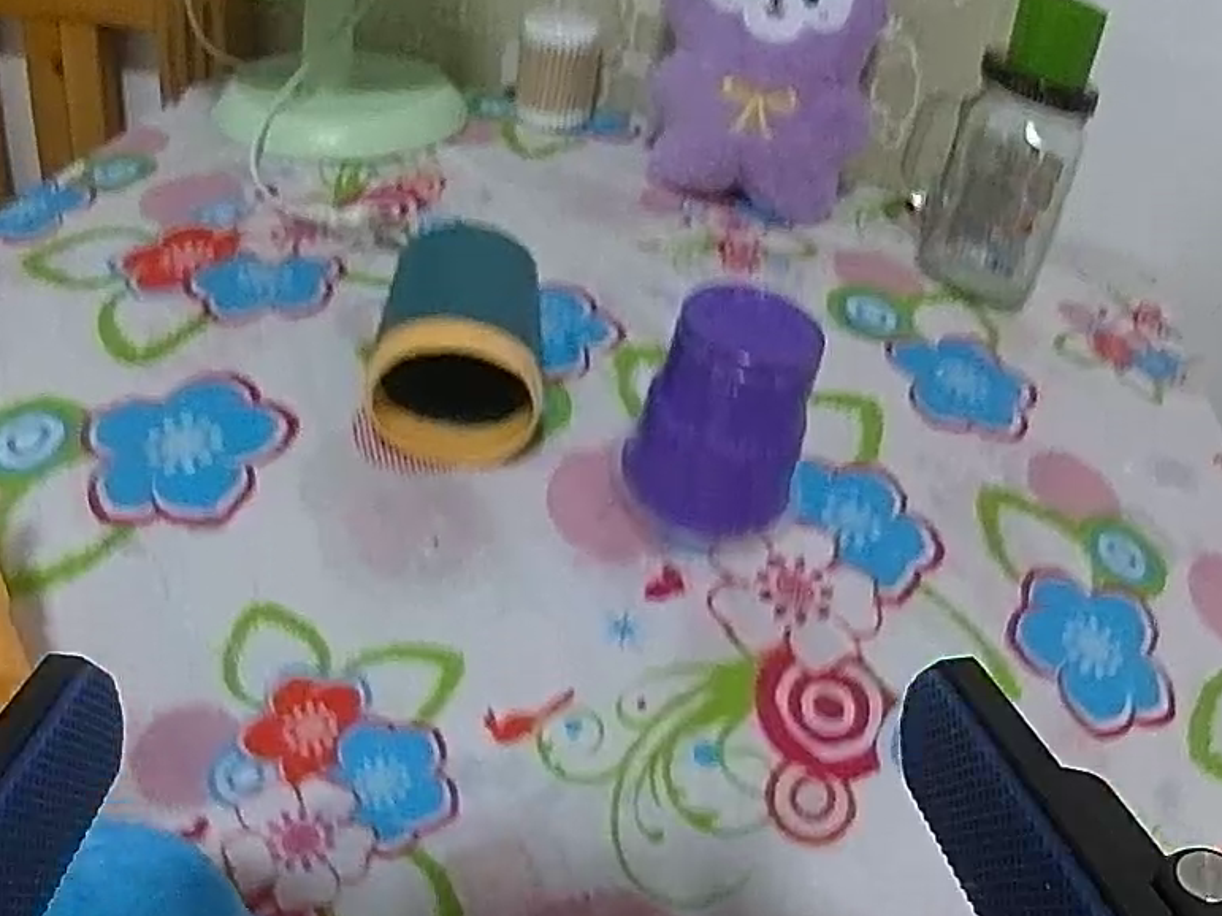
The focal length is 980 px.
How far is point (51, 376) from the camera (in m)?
0.395
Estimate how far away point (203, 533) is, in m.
0.336
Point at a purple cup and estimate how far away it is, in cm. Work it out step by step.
Position in the image: (723, 419)
Edges: (689, 536), (753, 288)
Size in pixels = √((753 − 689)² + (536 − 288)²) = 256 px
Actual size ≈ 9.3 cm
Depth = focal length × actual size / size in pixels = 980 × 9.3 / 256 = 35.6 cm
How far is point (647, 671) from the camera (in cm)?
30.6
